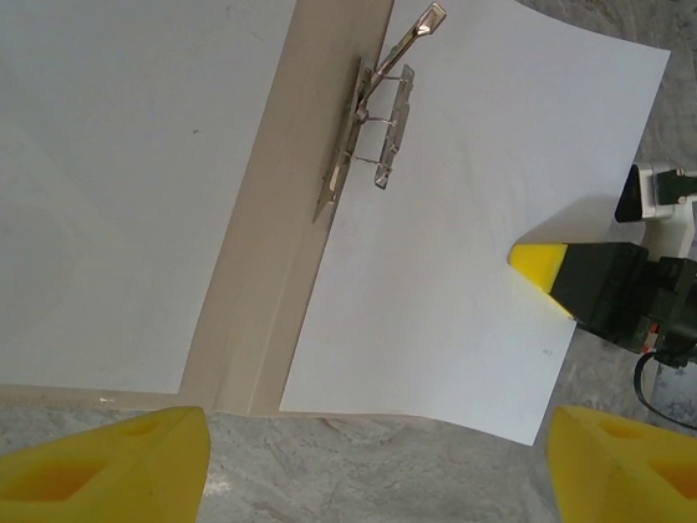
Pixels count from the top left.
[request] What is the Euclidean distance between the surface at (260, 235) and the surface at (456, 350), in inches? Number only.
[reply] 7.4
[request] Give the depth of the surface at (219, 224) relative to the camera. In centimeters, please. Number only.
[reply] 23.3
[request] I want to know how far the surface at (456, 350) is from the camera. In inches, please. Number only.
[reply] 14.3
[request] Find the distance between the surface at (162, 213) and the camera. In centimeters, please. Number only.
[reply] 21.6
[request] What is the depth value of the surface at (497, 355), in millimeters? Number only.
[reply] 375
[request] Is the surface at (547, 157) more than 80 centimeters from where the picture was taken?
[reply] no
